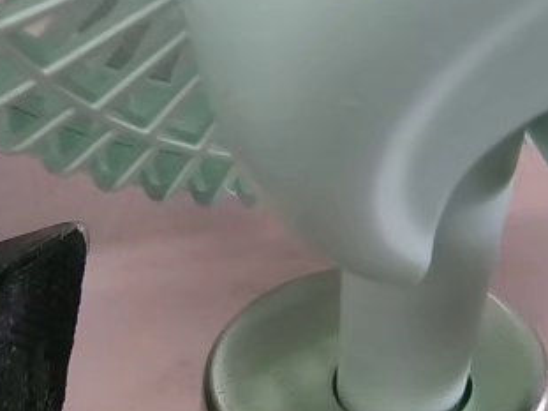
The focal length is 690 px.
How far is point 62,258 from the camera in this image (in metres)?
0.086

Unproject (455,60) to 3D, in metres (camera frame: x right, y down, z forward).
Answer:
(0.015, -0.012, 0.055)

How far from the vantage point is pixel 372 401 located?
0.326 feet

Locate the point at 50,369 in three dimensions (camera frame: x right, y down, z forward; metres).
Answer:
(-0.027, 0.019, 0.083)

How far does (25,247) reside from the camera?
3.17 inches

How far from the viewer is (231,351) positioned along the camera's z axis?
0.115 meters

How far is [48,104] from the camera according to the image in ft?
0.265

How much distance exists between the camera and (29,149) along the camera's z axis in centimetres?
8.6

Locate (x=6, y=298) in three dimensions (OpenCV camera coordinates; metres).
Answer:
(-0.028, 0.010, 0.072)

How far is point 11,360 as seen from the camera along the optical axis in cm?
7.3

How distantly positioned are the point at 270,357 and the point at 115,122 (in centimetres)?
4.7

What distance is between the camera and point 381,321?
0.091m

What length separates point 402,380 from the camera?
0.313ft

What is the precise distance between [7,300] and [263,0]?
42 mm

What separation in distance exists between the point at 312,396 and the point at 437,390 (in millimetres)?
19
